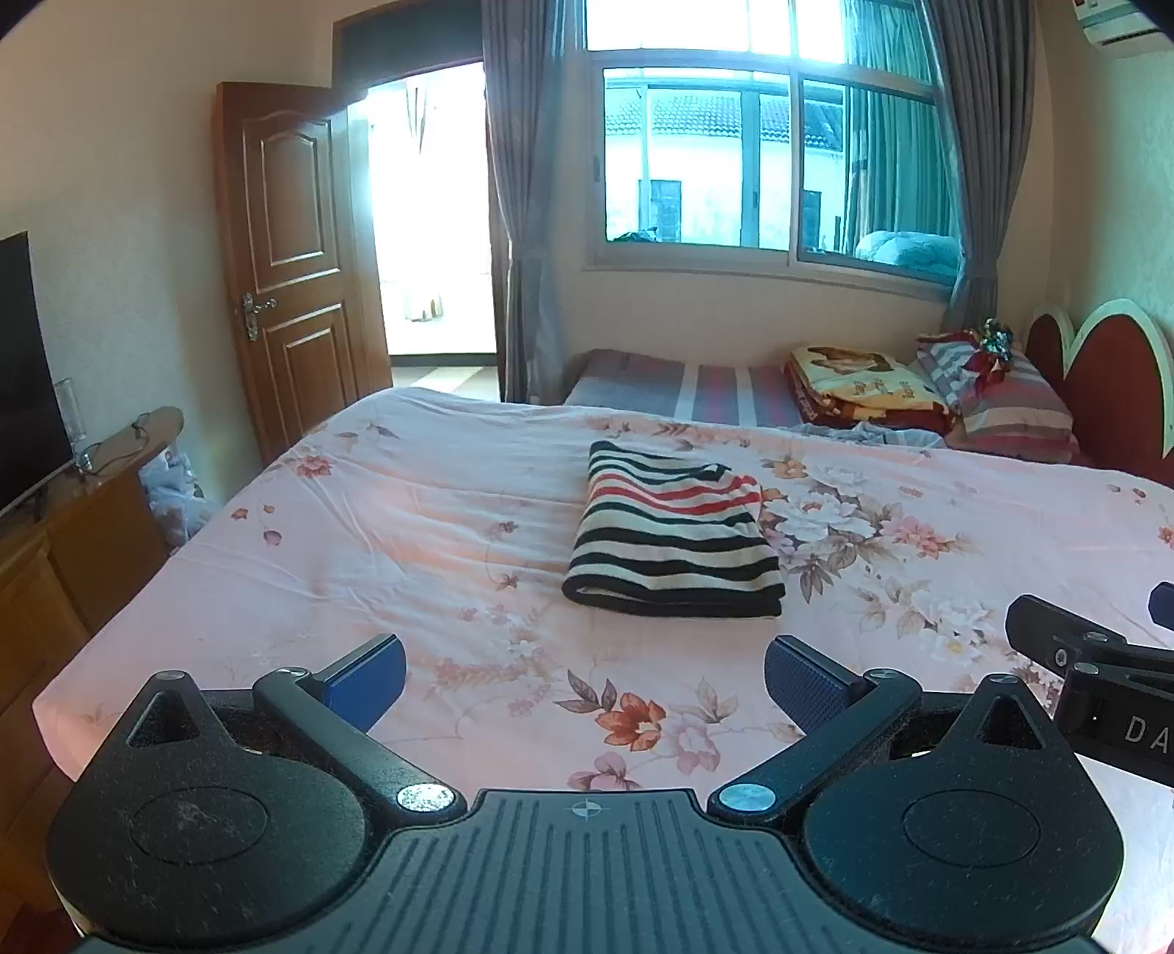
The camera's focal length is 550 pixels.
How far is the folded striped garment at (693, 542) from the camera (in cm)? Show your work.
True span ≈ 20.9 cm
Edges: (580, 519), (778, 560)
Span in the image = sqrt((778 - 580)^2 + (560 - 519)^2) = 202 px
Depth = focal length * true span / span in the image = 550 * 20.9 / 202 = 56.9 cm
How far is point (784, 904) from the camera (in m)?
0.043
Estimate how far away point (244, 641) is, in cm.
44.9
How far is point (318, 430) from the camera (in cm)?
81.9
